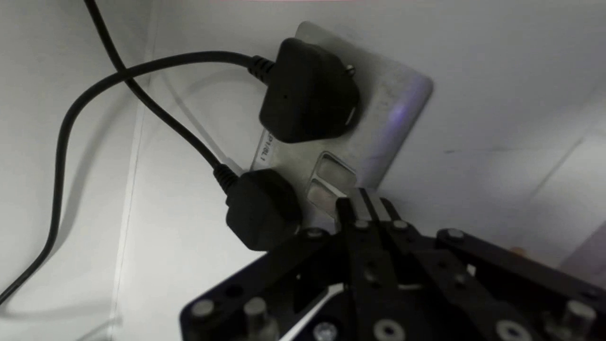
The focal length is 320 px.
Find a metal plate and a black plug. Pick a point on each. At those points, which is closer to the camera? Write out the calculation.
Metal plate: pixel (394, 86), depth ≈ 15.4 cm
Black plug: pixel (263, 211), depth ≈ 19.3 cm
Compare the depths: 15.4 < 19.3
Closer: metal plate
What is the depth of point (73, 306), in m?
0.408
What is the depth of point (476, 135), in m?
0.135
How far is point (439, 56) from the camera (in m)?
0.141
